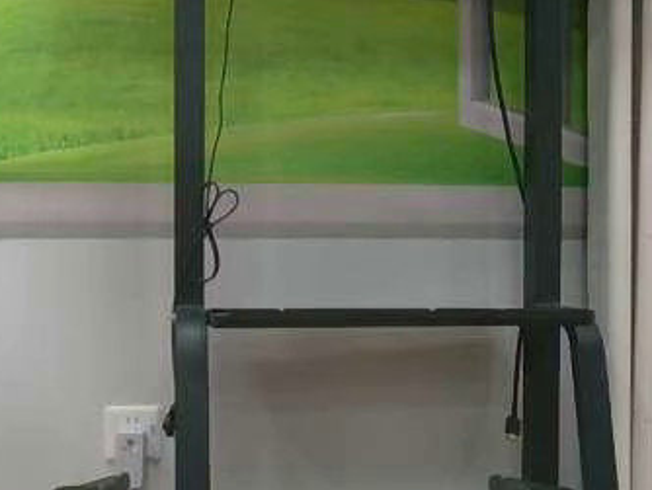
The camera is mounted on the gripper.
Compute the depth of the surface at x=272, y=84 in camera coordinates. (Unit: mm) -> 1192 mm
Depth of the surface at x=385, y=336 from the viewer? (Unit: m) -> 1.203 m
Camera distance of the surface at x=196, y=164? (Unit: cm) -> 102.6 cm
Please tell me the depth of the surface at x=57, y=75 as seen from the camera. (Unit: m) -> 1.139 m
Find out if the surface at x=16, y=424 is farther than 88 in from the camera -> no
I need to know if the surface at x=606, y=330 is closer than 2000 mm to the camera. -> yes
